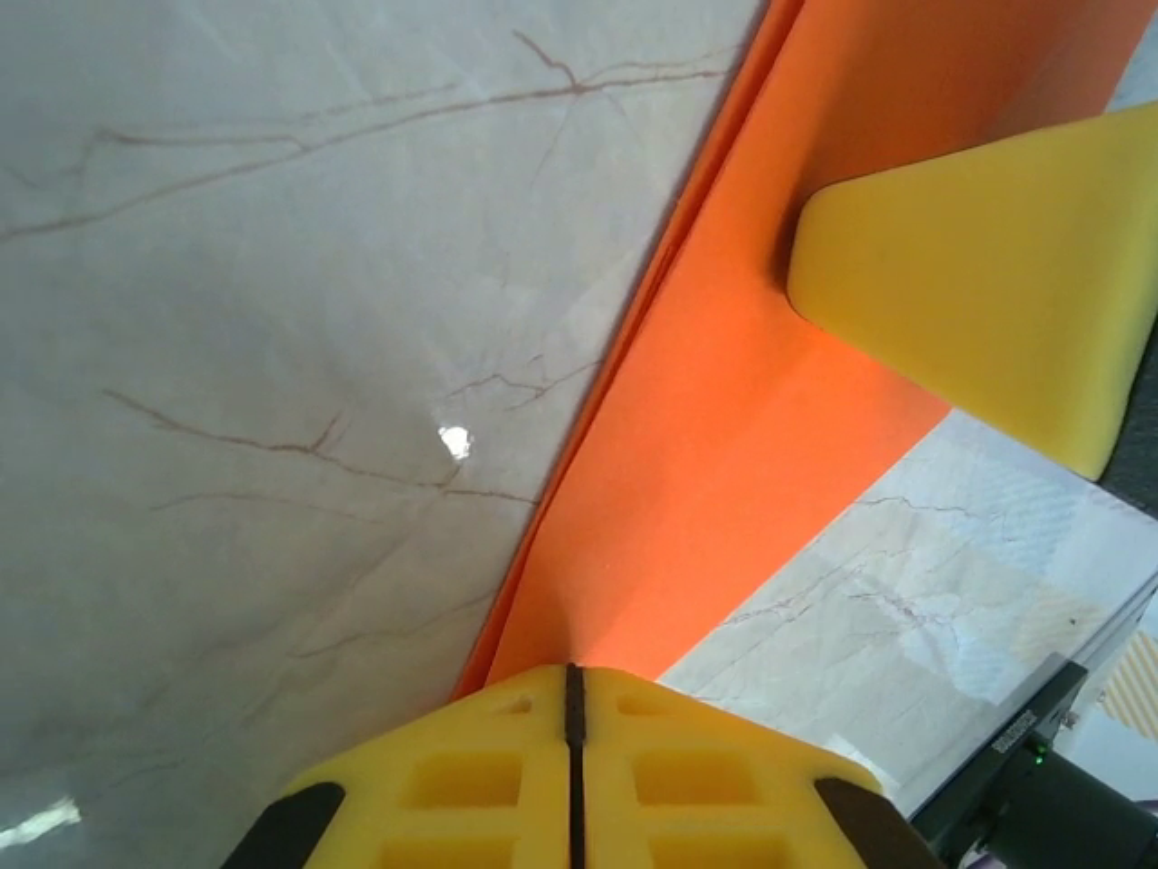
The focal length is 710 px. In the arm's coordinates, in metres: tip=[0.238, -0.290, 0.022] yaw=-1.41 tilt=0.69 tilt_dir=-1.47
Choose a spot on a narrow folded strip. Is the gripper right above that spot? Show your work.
Narrow folded strip: at (724, 417)
Where the gripper would land: (547, 679)
Error right in the picture: about 0.030 m
Error up in the picture: about 0.031 m
Picture right, in the arm's axes = (cos(yaw), sin(yaw)) = (cos(-1.41), sin(-1.41)) = (0.160, -0.987)
Picture up, in the arm's axes = (-sin(yaw), cos(yaw)) = (0.987, 0.160)
Move = error right * picture right + error up * picture up = 0.030 * (0.160, -0.987) + 0.031 * (0.987, 0.160) = (0.035, -0.025) m
Target = tip + move = (0.238, -0.290) + (0.035, -0.025) = (0.273, -0.315) m
Distance to move = sqrt(0.035^2 + (-0.025)^2) = 0.043 m
Lined up (within 0.02 m)? 0.043 >= 0.02, so no
